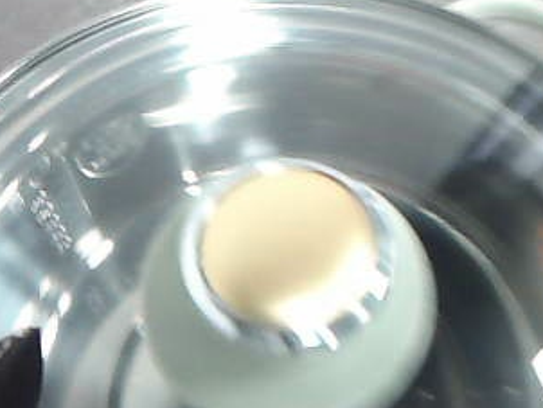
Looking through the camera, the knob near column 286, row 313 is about 0.179 metres away.
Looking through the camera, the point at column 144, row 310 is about 0.208 metres away.
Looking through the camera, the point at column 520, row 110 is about 0.268 metres away.
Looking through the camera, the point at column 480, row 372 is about 0.308 metres away.
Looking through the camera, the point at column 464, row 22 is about 0.277 metres away.
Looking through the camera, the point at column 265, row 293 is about 0.181 metres away.
